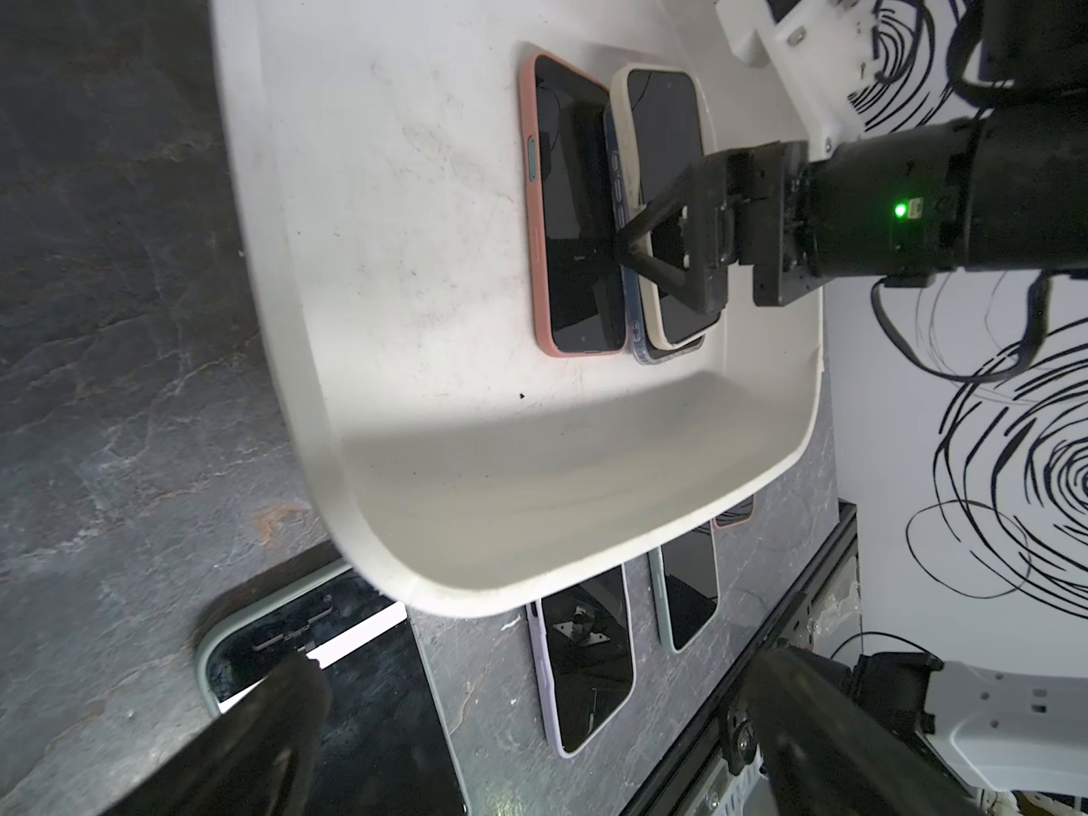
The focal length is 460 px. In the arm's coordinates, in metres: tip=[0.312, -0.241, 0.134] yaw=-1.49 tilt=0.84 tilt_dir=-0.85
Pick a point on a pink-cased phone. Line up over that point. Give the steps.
Pink-cased phone: pixel (551, 349)
Spot straight below the gripper: (429, 603)
Gap right in the picture ≈ 0.111 m
Gap up in the picture ≈ 0.081 m
Picture right, in the arm's axes = (cos(yaw), sin(yaw)) = (cos(-1.49), sin(-1.49)) = (0.081, -0.997)
Picture up, in the arm's axes = (-sin(yaw), cos(yaw)) = (0.997, 0.081)
Move = gap right × picture right + gap up × picture up = 0.111 × (0.081, -0.997) + 0.081 × (0.997, 0.081) = (0.090, -0.104) m
New position = tip + move = (0.312, -0.241) + (0.090, -0.104) = (0.402, -0.345) m
Distance to move = √(0.090² + (-0.104)²) = 0.138 m
Lined up before moving (within 0.02 m)? 0.138 ≥ 0.02, so no
